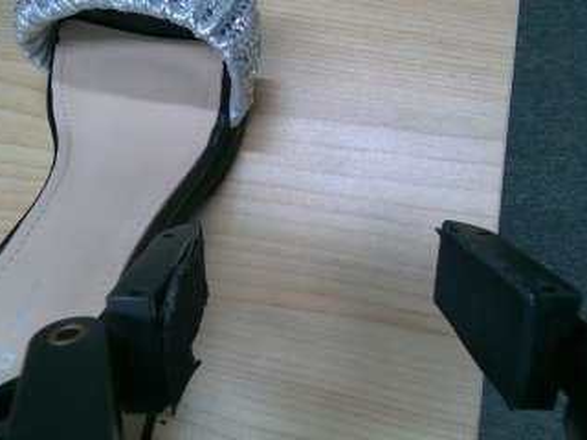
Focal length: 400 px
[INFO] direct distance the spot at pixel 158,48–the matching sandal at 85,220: 7.9 centimeters.
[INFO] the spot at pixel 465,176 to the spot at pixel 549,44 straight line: 86.3 centimeters.
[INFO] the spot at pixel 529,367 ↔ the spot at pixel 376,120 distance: 11.0 centimeters.
